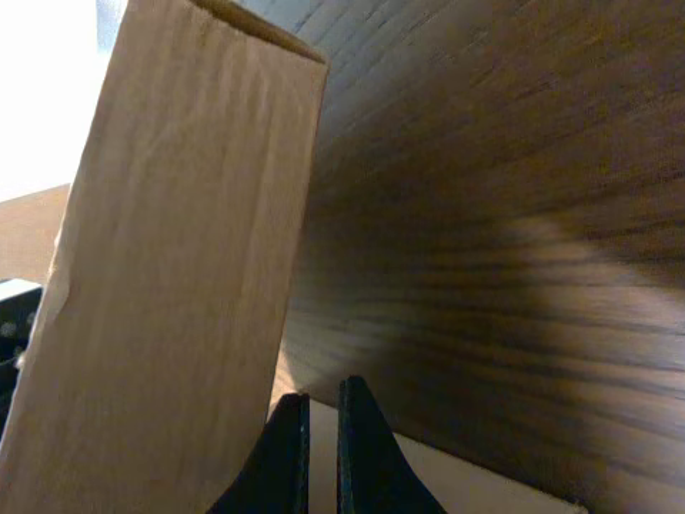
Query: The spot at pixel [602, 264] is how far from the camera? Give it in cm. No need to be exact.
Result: about 9 cm
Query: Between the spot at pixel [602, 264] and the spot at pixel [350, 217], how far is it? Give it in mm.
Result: about 80 mm
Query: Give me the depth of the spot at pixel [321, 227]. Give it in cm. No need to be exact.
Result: about 17 cm
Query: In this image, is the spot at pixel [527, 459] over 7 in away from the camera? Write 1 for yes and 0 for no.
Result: 0
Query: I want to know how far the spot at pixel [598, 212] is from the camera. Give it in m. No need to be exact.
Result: about 0.08 m
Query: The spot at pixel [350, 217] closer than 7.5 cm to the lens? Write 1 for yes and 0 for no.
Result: 0
